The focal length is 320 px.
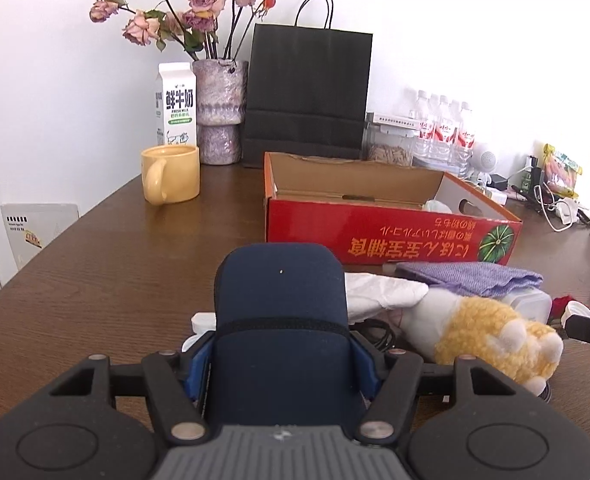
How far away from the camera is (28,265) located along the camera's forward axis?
28.5 centimetres

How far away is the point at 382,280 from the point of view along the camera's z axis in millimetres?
227

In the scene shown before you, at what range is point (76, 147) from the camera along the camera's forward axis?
76.4cm

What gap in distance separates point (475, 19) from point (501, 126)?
1.035ft

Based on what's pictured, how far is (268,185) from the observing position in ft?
1.114

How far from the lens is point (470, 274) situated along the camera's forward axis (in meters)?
0.264

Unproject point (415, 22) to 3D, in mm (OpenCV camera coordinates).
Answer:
(305, -550, 634)

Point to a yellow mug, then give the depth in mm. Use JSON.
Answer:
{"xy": [170, 173], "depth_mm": 448}

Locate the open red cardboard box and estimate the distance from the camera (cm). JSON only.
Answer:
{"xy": [388, 237], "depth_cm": 33.3}

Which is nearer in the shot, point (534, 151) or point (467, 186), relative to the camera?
point (467, 186)

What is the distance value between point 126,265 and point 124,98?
0.634 meters

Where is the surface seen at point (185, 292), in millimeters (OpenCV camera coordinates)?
(-101, 47, 282)

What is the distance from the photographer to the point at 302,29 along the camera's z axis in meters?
0.578

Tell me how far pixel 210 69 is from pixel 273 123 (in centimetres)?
18.0

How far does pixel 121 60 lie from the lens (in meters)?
0.666

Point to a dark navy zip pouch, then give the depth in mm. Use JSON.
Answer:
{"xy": [280, 315], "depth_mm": 122}

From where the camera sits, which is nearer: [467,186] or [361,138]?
[467,186]

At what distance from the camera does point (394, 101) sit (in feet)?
2.397

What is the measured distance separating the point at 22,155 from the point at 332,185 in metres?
1.008

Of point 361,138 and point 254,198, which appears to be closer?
point 254,198
